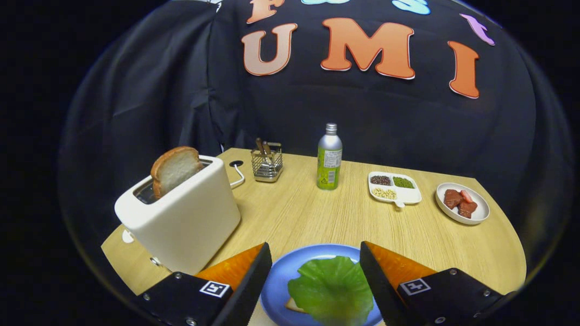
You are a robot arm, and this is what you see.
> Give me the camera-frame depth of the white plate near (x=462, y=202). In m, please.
The depth is 0.31 m.
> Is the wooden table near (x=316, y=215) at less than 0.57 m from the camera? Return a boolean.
True
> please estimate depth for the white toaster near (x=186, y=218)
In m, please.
0.21 m.
